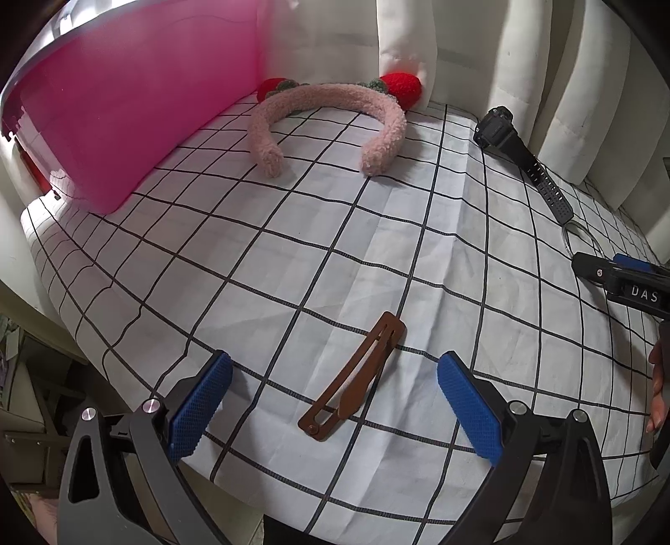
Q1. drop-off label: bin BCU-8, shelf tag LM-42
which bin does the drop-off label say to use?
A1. bin BCU-8

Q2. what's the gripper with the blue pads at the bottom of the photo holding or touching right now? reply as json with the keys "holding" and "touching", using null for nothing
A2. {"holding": null, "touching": null}

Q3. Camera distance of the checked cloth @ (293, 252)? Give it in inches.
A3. 5.8

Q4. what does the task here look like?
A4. probably picking up the hair clip

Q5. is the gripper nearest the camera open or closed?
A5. it's open

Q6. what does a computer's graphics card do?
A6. it handles the work of drawing images and video so they can be shown on a screen.

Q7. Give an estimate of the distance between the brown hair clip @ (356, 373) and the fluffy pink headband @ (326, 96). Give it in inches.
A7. 10.9

